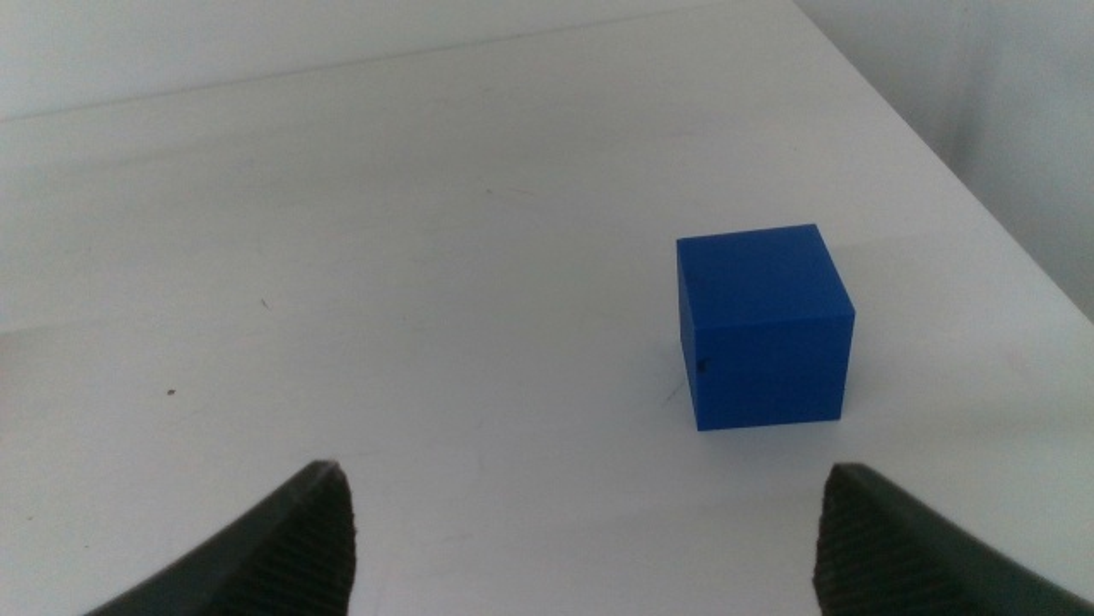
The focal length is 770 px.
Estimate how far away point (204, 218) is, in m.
0.454
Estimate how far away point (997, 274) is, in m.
0.322
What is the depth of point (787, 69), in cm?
50.1
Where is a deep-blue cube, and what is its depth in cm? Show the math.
Position in the image: (764, 302)
Edges: (760, 232), (775, 423)
Apparent size = sqrt((775 - 760)**2 + (423 - 232)**2) = 192 px
Physical size ~ 6.8 cm
Depth = focal length * physical size / apparent size = 770 * 6.8 / 192 = 27.3 cm
